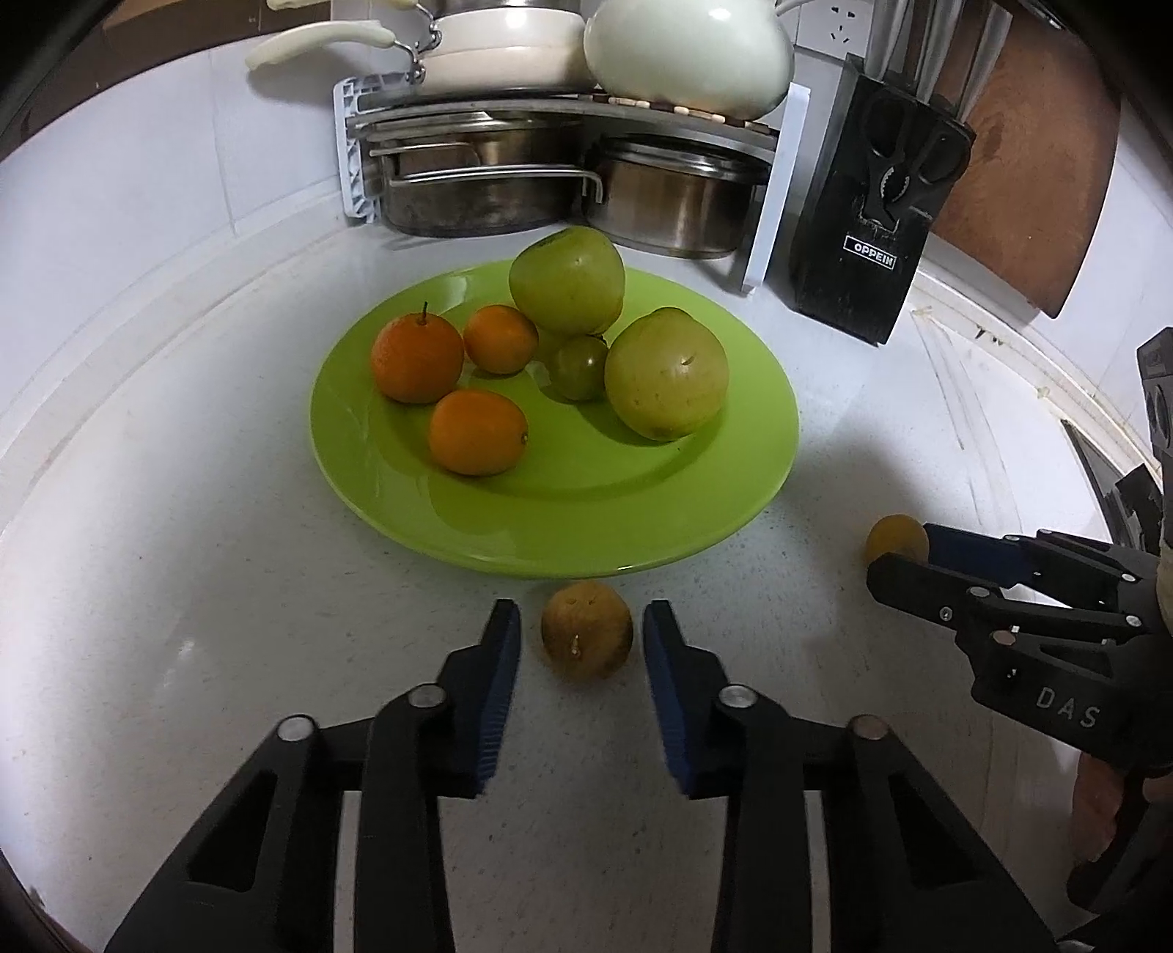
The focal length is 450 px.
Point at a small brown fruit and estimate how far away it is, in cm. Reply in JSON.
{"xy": [588, 630], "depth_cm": 11.4}
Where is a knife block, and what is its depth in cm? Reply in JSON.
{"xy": [852, 269], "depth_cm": 25.3}
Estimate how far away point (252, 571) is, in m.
0.136
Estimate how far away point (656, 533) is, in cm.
14.3
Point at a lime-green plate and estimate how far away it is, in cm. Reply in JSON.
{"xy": [596, 498], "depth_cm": 15.8}
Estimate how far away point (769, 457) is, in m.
0.166
